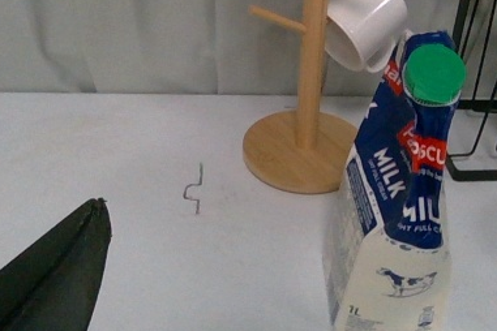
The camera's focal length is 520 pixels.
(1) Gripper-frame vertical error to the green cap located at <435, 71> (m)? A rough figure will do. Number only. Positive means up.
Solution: -0.05
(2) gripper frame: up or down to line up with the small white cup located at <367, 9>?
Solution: down
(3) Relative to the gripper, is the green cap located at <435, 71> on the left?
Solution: No.
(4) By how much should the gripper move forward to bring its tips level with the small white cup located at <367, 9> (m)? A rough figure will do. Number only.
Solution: 0.36
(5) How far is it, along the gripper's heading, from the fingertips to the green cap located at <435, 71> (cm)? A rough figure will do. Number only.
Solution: 16
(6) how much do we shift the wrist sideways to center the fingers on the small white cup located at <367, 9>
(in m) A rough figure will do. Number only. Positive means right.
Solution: +0.08
